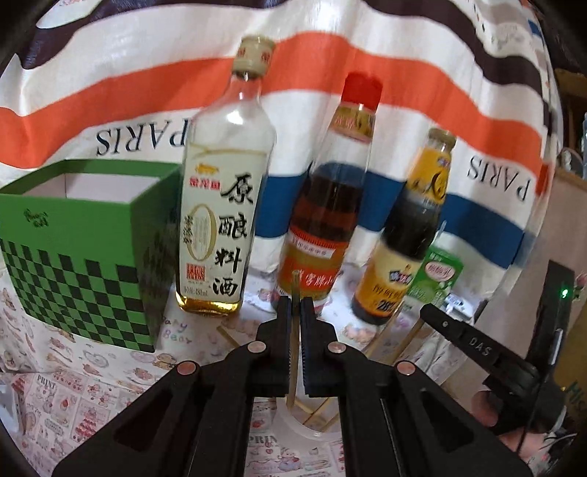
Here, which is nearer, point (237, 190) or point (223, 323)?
point (237, 190)

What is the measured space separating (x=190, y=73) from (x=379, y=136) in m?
0.212

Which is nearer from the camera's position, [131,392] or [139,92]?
[139,92]

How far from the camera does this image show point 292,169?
194mm

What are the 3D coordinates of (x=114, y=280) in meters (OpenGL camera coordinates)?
(-0.115, -0.023, -0.111)

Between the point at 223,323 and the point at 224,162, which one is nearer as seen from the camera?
the point at 224,162

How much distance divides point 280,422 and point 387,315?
187mm

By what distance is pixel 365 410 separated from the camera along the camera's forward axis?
4.8 centimetres

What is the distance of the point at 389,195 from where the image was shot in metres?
0.223

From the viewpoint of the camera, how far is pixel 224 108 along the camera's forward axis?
5.46 inches

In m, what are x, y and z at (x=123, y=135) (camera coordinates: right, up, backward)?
(-0.196, 0.126, -0.183)

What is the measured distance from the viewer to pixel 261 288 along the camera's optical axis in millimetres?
277

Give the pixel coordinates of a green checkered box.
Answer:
[81, 250]

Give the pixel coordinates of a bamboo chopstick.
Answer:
(294, 341)

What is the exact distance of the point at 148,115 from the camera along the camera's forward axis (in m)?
0.183

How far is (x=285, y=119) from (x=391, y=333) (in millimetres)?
277

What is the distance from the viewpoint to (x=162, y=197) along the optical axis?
148mm

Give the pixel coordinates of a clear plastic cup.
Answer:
[305,428]

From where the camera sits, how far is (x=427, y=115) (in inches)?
6.99

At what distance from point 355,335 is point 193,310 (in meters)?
0.182
